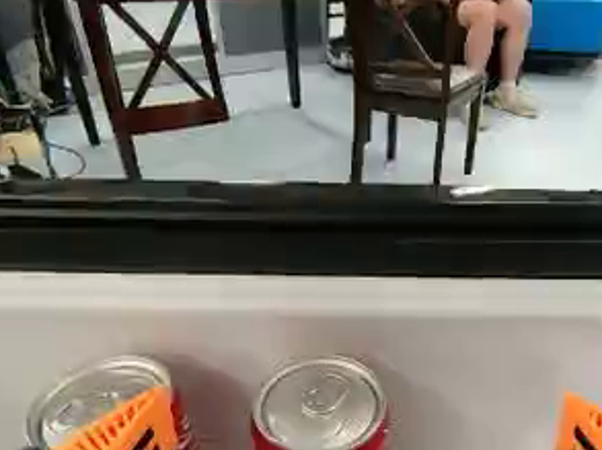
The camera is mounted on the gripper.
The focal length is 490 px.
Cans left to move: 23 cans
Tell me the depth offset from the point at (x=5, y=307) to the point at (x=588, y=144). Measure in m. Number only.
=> 2.178
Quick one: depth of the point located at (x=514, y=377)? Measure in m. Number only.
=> 0.201
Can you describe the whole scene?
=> Two red cans with silver tops sit by a white surface in the foreground, with orange gripper fingers at the bottom edge. Past a black band, there are dark wooden chairs on a pale floor. A person's bare lower legs and shoes are visible near the top right.
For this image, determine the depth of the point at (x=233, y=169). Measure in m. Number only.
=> 2.274
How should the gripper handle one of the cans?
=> Grip it gently around its sides and keep it upright, without pressing on the pull tab.
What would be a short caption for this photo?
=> Cans near an orange gripper
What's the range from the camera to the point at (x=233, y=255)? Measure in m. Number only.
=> 0.197
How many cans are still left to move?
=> 23 cans
